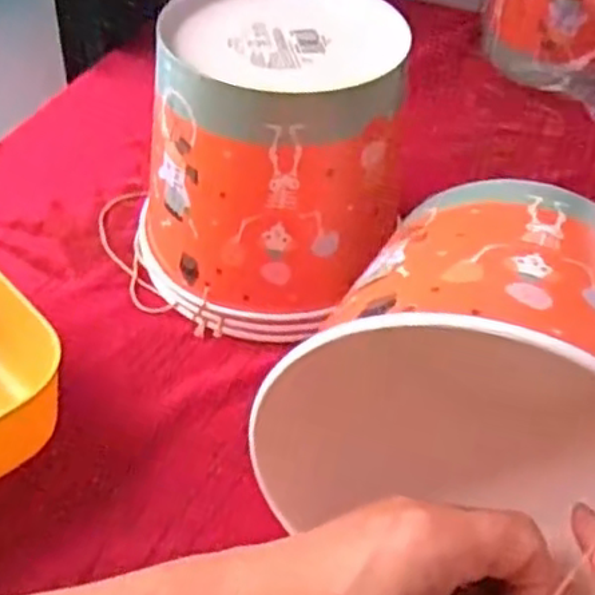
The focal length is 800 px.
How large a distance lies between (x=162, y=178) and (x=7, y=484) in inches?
6.94

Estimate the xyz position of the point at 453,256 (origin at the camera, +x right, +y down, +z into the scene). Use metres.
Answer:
(0.059, -0.016, 0.306)

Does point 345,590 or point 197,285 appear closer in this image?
point 345,590

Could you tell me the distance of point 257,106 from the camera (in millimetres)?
375

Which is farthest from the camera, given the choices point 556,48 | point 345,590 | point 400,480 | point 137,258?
point 556,48

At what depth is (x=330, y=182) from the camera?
15.80 inches

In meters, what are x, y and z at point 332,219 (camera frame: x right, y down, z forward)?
(0.018, -0.040, 0.415)

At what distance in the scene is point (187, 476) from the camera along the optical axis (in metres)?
0.39

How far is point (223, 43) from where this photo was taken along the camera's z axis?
1.360ft

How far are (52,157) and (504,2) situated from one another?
1.289 ft

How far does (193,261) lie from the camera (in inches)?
17.42

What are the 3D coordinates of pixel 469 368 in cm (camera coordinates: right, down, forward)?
(7.8, 3.2, 36.6)

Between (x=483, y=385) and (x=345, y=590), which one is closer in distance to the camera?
(x=345, y=590)

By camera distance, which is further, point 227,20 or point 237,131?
point 227,20

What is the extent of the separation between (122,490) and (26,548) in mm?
50

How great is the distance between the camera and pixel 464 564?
29.1 centimetres

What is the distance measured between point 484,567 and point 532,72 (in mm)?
488

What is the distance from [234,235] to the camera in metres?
0.42

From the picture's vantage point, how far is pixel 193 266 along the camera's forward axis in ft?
1.47

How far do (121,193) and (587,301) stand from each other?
354mm

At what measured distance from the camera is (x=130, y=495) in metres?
0.38

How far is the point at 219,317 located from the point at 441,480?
0.15 meters

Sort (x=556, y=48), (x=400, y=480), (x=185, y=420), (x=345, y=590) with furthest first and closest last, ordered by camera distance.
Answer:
(x=556, y=48), (x=185, y=420), (x=400, y=480), (x=345, y=590)
